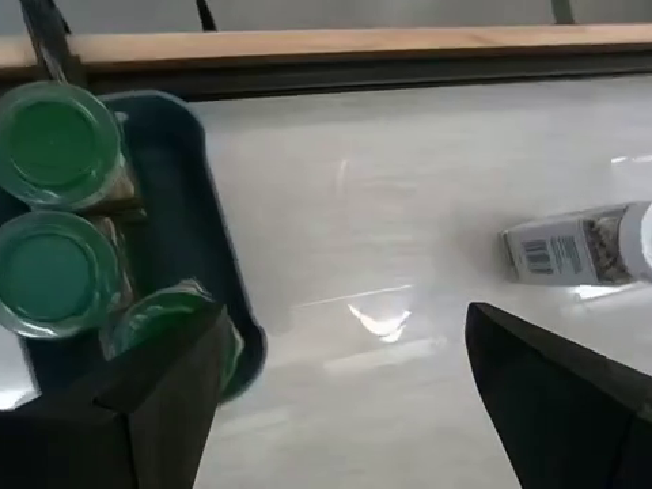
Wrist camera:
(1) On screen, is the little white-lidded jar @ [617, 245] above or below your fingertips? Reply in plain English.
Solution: The little white-lidded jar @ [617, 245] appears above the fingertips in the camera image.
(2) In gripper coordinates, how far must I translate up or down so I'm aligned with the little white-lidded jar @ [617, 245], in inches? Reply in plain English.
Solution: The gripper's vertical error to the little white-lidded jar @ [617, 245], expressed in its own frame, is 0.9 inches down.
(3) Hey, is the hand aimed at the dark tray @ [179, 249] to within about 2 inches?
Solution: No
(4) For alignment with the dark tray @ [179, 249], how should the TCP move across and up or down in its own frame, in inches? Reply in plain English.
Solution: To line the gripper up with the dark tray @ [179, 249] in its own frame, it should move 3.6 inches to the left and 1.4 inches down.
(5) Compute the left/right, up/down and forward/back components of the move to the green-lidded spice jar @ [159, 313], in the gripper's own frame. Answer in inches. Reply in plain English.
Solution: Using the gripper's own axes, the move from the fingertips to the green-lidded spice jar @ [159, 313] is 2.6 inches to the left, 0.8 inches down and 1.8 inches forward.
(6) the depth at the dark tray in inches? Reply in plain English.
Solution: The dark tray lies at roughly 10.5 inches from the camera.
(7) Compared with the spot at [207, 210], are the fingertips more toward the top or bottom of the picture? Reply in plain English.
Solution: The fingertips are closer to the bottom edge than the spot at [207, 210].
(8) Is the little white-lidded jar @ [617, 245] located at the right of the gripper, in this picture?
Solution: Yes
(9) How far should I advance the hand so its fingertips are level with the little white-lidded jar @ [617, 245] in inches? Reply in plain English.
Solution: Along the gripper's pointing direction, the little white-lidded jar @ [617, 245] lies ahead of the fingertips by 4.9 inches.
